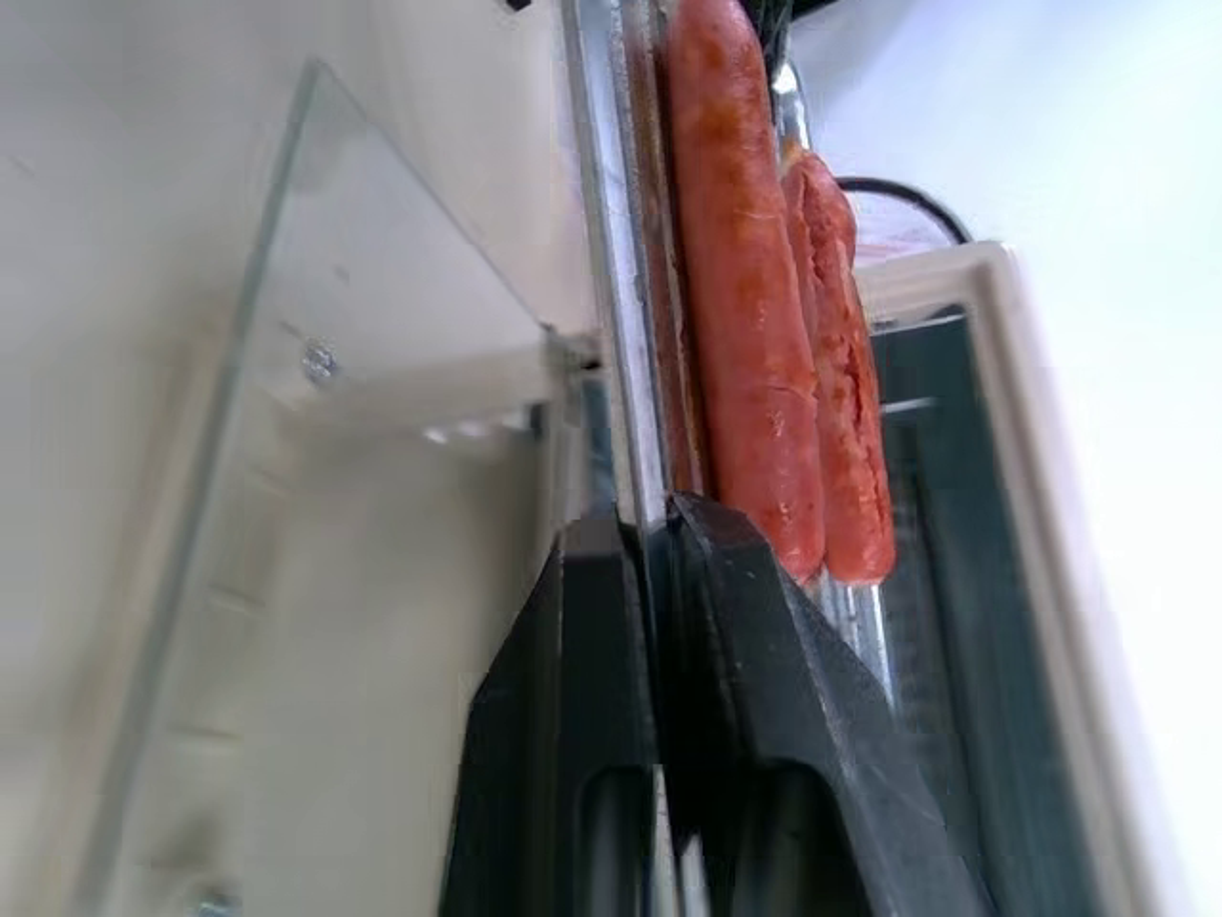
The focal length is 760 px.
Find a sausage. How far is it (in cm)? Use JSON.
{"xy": [753, 352], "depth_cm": 11.4}
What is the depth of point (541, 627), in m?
0.07
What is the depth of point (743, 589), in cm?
6.9
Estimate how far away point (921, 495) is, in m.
0.26
